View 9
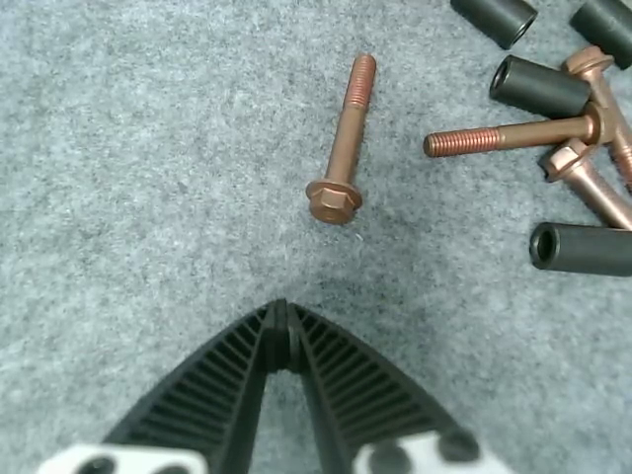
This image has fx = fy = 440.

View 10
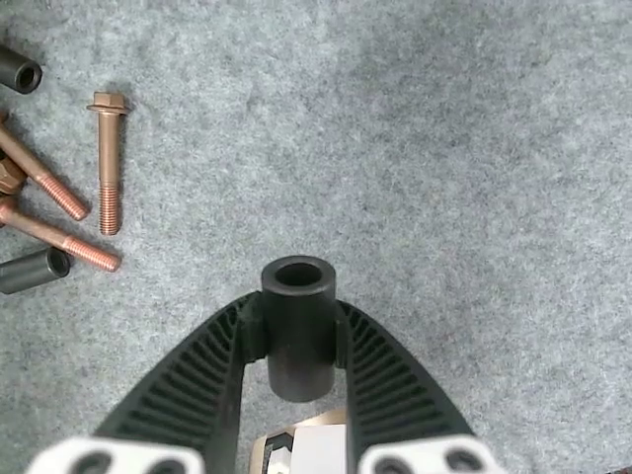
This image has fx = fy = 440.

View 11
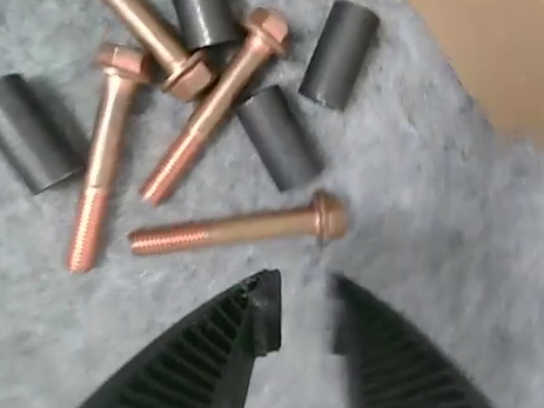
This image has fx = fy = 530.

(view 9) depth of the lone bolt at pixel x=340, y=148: 6.6 in
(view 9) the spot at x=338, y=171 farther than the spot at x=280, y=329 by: 1.8 in
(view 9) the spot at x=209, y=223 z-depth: 6.5 in
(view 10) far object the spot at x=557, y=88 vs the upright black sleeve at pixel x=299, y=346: the spot at x=557, y=88
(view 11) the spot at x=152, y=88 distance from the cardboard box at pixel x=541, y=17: 4.8 in
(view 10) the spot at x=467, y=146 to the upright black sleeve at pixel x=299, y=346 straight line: 6.4 in
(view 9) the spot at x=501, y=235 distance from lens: 6.9 in
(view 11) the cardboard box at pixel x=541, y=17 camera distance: 5.5 in
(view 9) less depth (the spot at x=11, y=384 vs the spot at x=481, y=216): the spot at x=11, y=384
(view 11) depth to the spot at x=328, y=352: 8.4 in
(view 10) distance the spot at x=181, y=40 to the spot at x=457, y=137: 6.1 in
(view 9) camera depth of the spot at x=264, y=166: 6.9 in
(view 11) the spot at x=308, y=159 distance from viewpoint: 7.2 in
